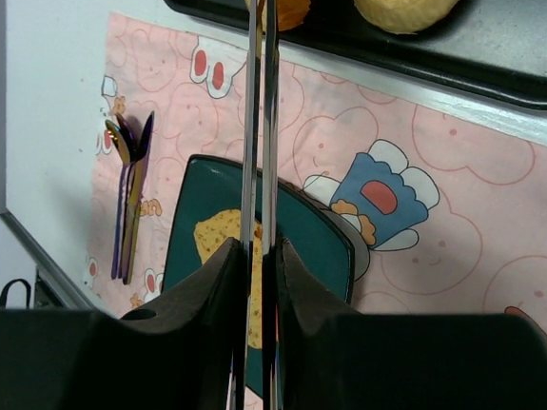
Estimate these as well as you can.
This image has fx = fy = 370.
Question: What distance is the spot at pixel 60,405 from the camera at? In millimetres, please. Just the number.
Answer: 29

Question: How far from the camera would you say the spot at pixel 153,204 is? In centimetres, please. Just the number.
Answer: 40

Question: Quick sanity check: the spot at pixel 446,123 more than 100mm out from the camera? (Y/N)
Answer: Y.

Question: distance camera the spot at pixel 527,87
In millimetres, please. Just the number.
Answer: 187

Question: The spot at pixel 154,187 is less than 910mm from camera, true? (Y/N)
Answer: Y.

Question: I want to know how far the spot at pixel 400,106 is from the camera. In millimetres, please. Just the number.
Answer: 233

